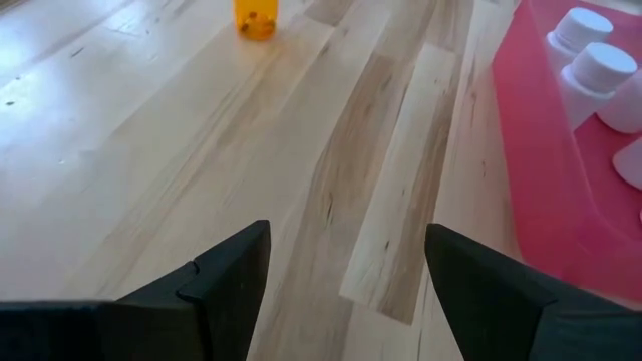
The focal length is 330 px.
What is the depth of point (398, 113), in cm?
27.2
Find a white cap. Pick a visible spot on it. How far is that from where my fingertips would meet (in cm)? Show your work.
Where the fingertips would meet: at (353, 240), depth ~ 11.0 cm
White cap: at (603, 66), depth ~ 22.8 cm
Ahead = object depth - fingertip depth = 22.8 - 11.0 = 11.8 cm
Right of the fingertips ~ 18.9 cm
Down from the fingertips ~ -10.2 cm
Total distance = sqrt(ahead**2 + right**2 + down**2) = sqrt(11.8**2 + 18.9**2 + (-10.2)**2) = 24.5 cm
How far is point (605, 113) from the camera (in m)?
0.303
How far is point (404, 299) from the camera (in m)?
0.187
